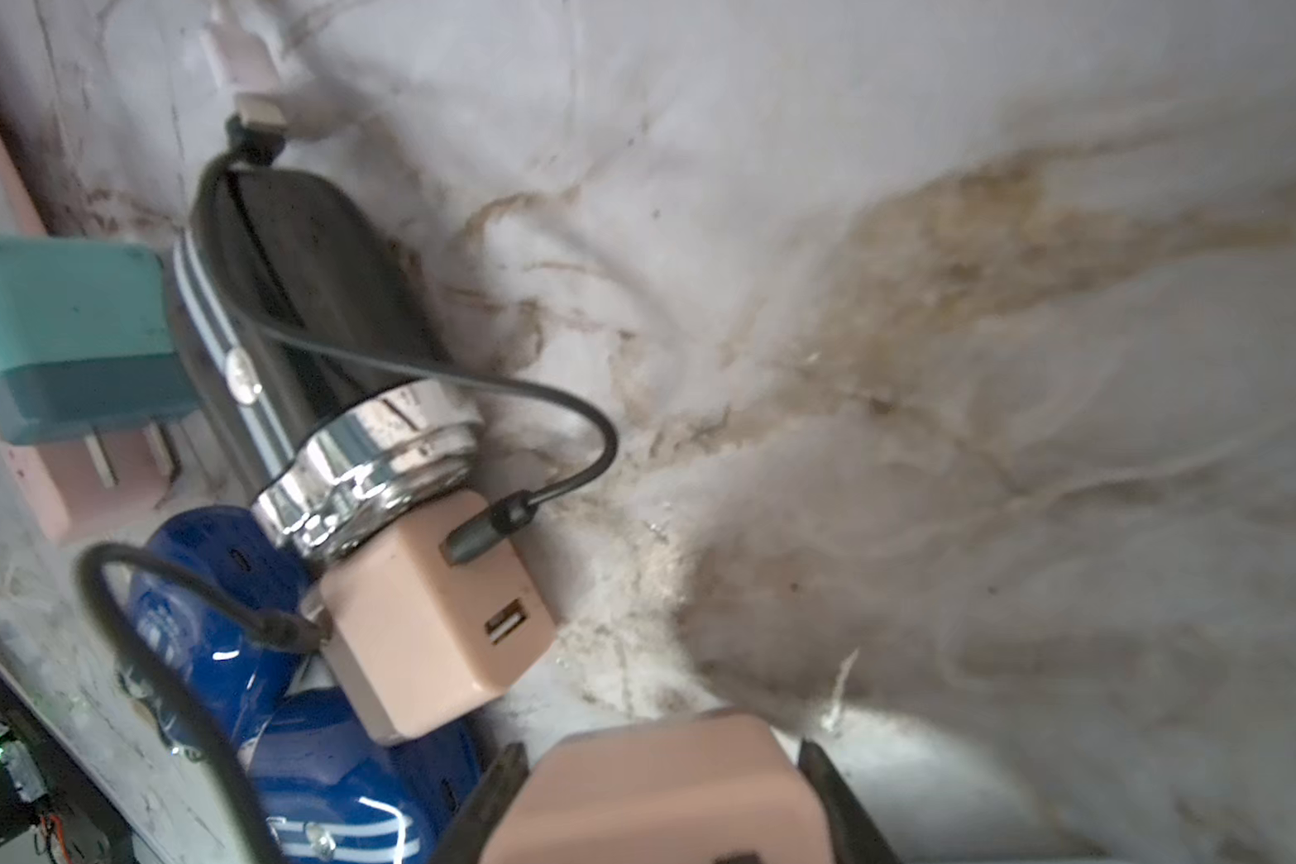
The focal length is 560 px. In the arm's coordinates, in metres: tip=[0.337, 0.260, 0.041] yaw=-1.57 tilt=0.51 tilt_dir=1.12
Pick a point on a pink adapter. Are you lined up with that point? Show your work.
Pink adapter: pixel (656, 798)
Going straight down, the gripper lands at: (717, 690)
Gap right in the image: about 0.011 m, after correcting for the viewing angle (in raw pixels, the point is left of the landing spot)
Gap up in the image: about 0.022 m, after correcting for the viewing angle (in raw pixels, the point is below the landing spot)
Image right, in the arm's axes = (cos(yaw), sin(yaw)) = (cos(-1.57), sin(-1.57)) = (0.001, -1.000)
Image up, in the arm's axes = (-sin(yaw), cos(yaw)) = (1.000, 0.001)
Move = gap right * image right + gap up * image up = 0.011 * (0.001, -1.000) + 0.022 * (1.000, 0.001) = (0.022, -0.011) m
New position = tip + move = (0.337, 0.260) + (0.022, -0.011) = (0.359, 0.249) m
Length of the move = sqrt(0.022^2 + (-0.011)^2) = 0.025 m
Lined up (within 0.02 m)? 0.025 >= 0.02, so no
